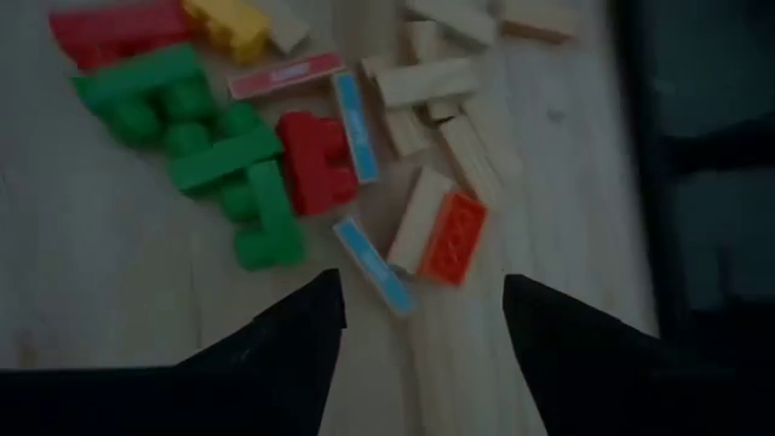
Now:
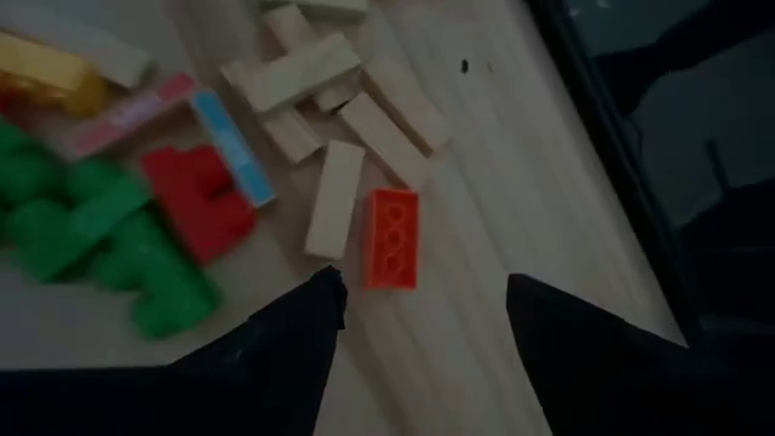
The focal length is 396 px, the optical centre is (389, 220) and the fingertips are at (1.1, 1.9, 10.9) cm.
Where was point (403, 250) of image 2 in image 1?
[459, 253]
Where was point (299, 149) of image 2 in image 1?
[408, 145]
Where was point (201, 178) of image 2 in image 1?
[326, 146]
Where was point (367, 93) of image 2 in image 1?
[466, 116]
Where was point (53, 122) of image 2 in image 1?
[215, 62]
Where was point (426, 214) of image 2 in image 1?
[487, 229]
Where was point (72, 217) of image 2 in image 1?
[215, 147]
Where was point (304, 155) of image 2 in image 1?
[410, 152]
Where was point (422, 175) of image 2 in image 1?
[493, 196]
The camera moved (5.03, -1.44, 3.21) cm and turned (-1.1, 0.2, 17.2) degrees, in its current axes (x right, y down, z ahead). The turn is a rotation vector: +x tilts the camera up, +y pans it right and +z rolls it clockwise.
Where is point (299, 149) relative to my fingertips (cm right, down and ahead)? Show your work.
Same point in image 1: (408, 145)
Lens distortion: small
With the camera's turn undone = (408, 145) rotated by (1.1, -0.2, -17.2) degrees = (382, 135)
Shift in x = 382 − 299 = 83 px
Pixels from centre = 382 − 389 = -7 px
Depth = (focal length × move right − pixels from centre × move ahead) ÷ shift = (396 × 5.03 − (-7) × 3.21) ÷ 83 = (1991.88 − (-22.47)) ÷ 83 = 2014.35 ÷ 83 = 24.3 cm
Right of the camera = (x − centre x) × depth ÷ focal length = (299 − 389) × 24.3 ÷ 396 = -5.5 cm
Down from the camera = (y − centre y) × depth ÷ focal length = (149 − 220) × 24.3 ÷ 396 = -4.4 cm
From the fingertips = (right, down, depth) − fingertips = (-5.5, -4.4, 24.3) − (1.1, 1.9, 10.9) = (-6.6, -6.3, 13.4) cm
Between the fingers? no
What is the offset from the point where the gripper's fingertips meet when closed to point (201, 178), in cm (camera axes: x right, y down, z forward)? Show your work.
Same point in image 1: (326, 146)
Lens distortion: small
With the camera's turn undone = (326, 146) rotated by (1.1, -0.2, -17.2) degrees = (304, 160)
Shift in x = 304 − 201 = 103 px
Pixels from centre = 304 − 389 = -85 px
Depth = (focal length × move right − pixels from centre × move ahead) ÷ shift = (396 × 5.03 − (-85) × 3.21) ÷ 103 = (1991.88 − (-272.85)) ÷ 103 = 2264.73 ÷ 103 = 22.0 cm
Right of the camera = (x − centre x) × depth ÷ focal length = (201 − 389) × 22.0 ÷ 396 = -10.4 cm
Down from the camera = (y − centre y) × depth ÷ focal length = (178 − 220) × 22.0 ÷ 396 = -2.3 cm
From the fingertips = (right, down, depth) − fingertips = (-10.4, -2.3, 22.0) − (1.1, 1.9, 10.9) = (-11.5, -4.2, 11.1) cm
Between the fingers? no
